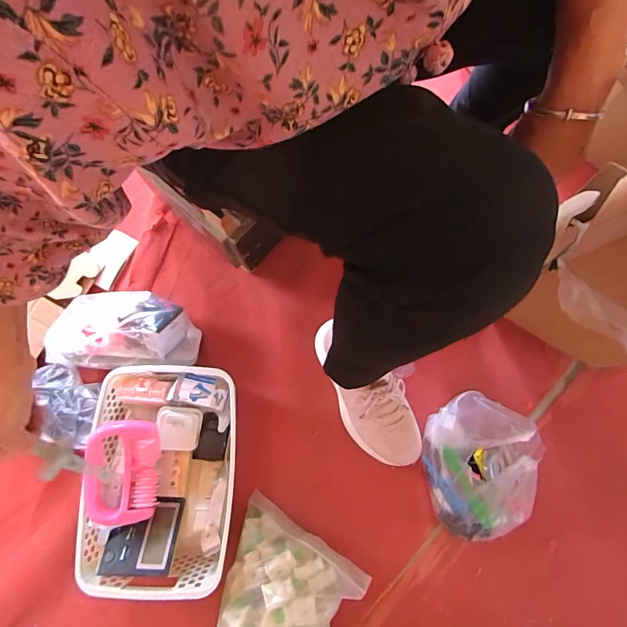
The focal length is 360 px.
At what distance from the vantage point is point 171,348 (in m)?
0.567

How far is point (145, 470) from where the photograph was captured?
0.499m

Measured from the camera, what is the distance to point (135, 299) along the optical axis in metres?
0.561

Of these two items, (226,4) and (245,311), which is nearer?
(226,4)

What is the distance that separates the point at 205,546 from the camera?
19.52 inches

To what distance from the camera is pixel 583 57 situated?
0.278 metres

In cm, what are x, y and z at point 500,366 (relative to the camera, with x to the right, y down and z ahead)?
(32.1, 9.2, 62.5)

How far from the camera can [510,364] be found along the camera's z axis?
0.631 m

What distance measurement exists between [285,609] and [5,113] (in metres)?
0.571

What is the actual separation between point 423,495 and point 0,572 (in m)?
0.656

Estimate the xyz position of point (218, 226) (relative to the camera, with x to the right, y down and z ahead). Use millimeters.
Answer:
(-132, -119, 502)

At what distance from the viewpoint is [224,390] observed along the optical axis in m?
0.543

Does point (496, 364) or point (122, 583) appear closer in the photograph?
point (122, 583)

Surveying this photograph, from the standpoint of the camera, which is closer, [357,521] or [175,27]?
[175,27]

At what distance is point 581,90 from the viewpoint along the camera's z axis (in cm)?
28.7

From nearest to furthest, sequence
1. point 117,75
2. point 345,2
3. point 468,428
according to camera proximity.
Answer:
point 117,75 < point 345,2 < point 468,428

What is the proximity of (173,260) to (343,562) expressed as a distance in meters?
0.547

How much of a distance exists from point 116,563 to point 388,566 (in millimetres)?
406

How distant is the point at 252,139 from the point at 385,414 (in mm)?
441

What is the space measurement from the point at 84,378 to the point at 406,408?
51.6cm

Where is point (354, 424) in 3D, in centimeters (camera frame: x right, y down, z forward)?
(6.4, 17.3, 56.6)

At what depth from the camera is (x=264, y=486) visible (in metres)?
0.586

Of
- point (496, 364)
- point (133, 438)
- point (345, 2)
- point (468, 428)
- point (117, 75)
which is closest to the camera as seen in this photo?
point (117, 75)
